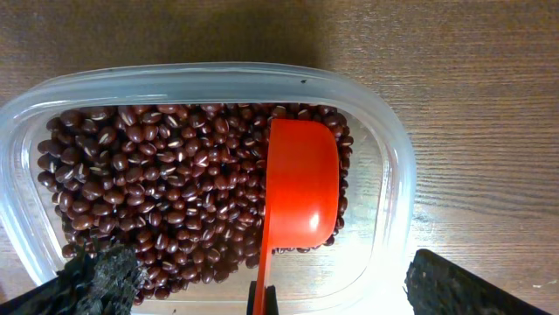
Query: As the gripper's camera sees it, which way, up or down, to aim at the scoop at 303,163?
1. down
2. up
Result: 2
Query: Along the line the hand is pointing, how far ahead of the fingertips does the scoop at 303,163 lie? Use centimetres.
Result: 2.8 centimetres
Query: How far sideways must you move the gripper to be aligned with the scoop at 303,163? Use centimetres.
Result: right by 1.0 centimetres
